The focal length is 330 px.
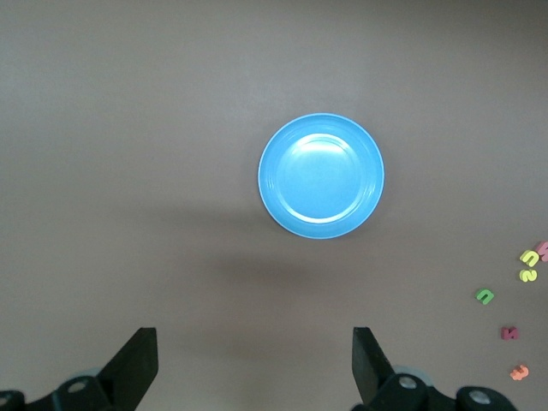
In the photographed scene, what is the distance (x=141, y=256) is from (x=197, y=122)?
0.811 ft

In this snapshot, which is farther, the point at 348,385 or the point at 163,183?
the point at 348,385

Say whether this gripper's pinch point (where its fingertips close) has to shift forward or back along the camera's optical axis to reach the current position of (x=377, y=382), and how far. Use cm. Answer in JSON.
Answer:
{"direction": "back", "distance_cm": 5.0}

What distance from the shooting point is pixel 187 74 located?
521 mm

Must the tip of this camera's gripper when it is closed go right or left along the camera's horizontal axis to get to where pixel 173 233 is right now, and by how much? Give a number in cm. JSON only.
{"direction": "left", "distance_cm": 16.5}

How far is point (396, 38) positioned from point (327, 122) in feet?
0.55

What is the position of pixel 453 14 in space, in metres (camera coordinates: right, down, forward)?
(0.271, -0.298, 0.504)

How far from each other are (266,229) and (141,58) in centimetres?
33.6

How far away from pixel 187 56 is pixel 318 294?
1.467 feet

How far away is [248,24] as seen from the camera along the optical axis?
1.667 ft

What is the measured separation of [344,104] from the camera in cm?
52.8

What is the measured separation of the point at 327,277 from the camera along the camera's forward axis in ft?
1.89

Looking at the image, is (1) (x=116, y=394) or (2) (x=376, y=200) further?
(2) (x=376, y=200)

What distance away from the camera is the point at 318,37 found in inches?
20.12

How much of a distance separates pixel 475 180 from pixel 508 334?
28.6cm

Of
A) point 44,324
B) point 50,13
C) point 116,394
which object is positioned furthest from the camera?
point 44,324

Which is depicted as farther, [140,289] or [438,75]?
[140,289]

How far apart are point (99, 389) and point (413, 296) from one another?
571 mm

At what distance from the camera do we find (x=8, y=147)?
0.54m

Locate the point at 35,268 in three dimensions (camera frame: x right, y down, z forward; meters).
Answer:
(-0.422, 0.104, 0.575)

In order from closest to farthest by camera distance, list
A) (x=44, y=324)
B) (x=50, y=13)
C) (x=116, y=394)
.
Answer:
(x=116, y=394) → (x=50, y=13) → (x=44, y=324)

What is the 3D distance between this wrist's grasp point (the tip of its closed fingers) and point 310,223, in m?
0.39

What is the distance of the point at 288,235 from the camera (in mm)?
563

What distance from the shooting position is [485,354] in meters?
0.60

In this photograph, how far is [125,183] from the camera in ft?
1.80

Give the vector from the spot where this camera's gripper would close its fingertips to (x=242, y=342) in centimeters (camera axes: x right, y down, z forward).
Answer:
(-5.1, 17.7, 43.1)

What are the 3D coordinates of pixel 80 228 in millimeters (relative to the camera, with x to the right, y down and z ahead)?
(-336, 32, 563)
